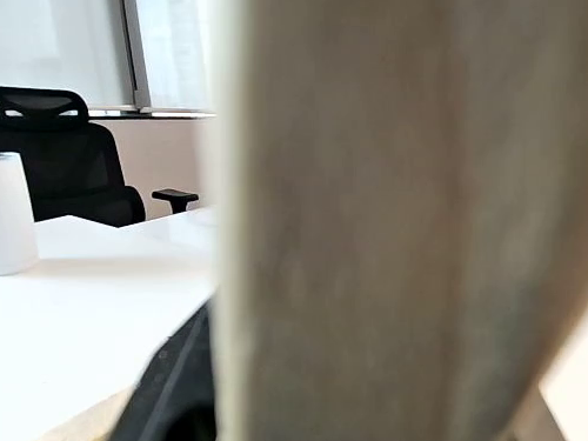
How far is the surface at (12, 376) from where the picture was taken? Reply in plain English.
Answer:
The depth is 12.1 inches.
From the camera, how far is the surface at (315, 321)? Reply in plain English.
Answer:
Estimated at 2.0 inches.
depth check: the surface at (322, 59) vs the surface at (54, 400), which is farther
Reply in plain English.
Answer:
The farther one is the surface at (54, 400).
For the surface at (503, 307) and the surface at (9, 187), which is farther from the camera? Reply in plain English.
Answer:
The surface at (9, 187) is further.
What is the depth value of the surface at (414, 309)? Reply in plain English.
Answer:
I'd estimate 2.0 inches.
